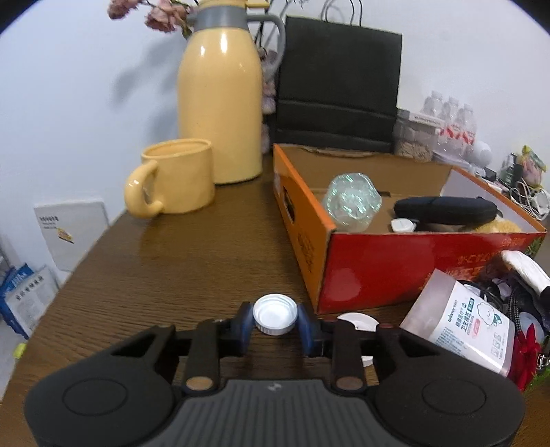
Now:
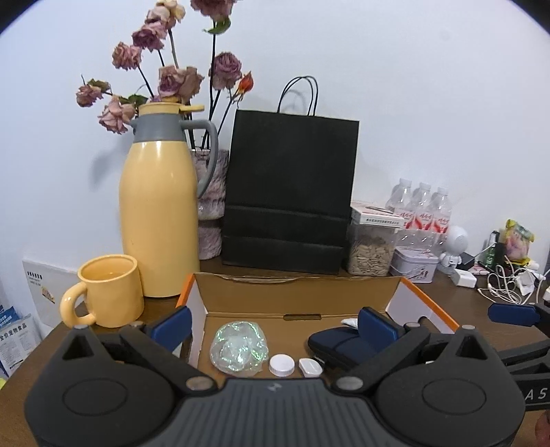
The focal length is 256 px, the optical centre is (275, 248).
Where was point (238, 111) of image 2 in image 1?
[288, 17]
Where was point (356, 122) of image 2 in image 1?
[400, 35]
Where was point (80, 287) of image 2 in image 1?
[149, 166]
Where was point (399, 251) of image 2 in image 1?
[437, 154]
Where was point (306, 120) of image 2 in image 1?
[354, 29]
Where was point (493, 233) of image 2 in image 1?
[511, 155]
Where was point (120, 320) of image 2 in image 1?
[195, 200]
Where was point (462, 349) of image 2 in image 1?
on the gripper
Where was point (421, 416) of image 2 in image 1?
on the gripper
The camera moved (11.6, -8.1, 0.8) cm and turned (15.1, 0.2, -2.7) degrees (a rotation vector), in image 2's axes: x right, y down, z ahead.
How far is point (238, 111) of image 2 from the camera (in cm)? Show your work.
In image 1: (288, 17)
Lens distortion: too large to triangulate
Depth by eye ≈ 45.5 cm
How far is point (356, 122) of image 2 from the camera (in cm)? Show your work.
In image 1: (400, 35)
Lens distortion: too large to triangulate
Depth by eye ≈ 43.2 cm
